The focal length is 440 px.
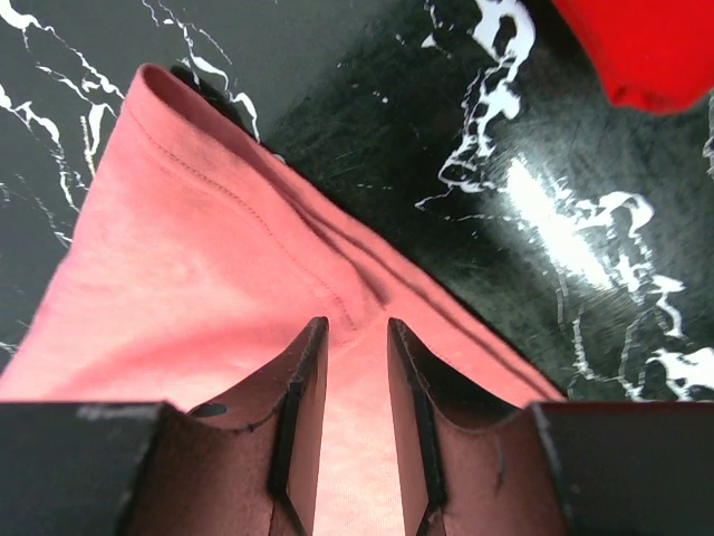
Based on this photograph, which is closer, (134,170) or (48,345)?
(134,170)

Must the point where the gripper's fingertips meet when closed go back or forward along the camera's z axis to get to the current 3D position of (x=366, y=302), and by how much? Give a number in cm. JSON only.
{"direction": "forward", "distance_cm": 2.6}

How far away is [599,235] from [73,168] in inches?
8.27

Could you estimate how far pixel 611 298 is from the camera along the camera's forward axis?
157 mm

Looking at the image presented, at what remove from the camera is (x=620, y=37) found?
0.254ft

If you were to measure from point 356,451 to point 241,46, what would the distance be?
0.178 meters

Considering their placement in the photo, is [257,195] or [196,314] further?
[196,314]

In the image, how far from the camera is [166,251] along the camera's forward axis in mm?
178

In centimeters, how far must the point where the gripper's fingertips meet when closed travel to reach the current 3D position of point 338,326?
3.4

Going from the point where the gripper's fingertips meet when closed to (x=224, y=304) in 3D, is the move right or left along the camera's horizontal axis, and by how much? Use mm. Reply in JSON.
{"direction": "left", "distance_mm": 57}

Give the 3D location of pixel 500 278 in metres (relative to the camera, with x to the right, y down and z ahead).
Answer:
(0.052, 0.002, 0.163)

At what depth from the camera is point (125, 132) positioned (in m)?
0.153

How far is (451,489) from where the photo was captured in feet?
0.188

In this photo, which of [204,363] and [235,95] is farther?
[204,363]

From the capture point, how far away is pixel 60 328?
0.207 meters

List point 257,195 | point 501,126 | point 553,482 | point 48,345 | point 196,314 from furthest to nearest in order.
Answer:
point 48,345 → point 196,314 → point 257,195 → point 501,126 → point 553,482

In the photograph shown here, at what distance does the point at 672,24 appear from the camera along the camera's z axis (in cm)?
7.4

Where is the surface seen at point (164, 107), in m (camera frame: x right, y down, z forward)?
(-0.065, -0.055, 0.144)

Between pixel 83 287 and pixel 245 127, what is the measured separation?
0.106 metres

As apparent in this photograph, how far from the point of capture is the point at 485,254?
160mm

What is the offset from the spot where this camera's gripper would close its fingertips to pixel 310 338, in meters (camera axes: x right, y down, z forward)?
(-0.013, -0.001, -0.026)

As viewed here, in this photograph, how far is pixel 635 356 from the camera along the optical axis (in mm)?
163

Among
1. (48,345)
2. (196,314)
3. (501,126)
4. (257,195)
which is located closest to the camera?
(501,126)

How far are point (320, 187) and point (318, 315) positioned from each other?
53 millimetres

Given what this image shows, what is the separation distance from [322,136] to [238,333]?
9.3 centimetres

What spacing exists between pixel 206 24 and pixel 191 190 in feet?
0.190

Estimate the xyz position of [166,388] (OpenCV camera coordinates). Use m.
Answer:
(-0.094, 0.056, 0.211)
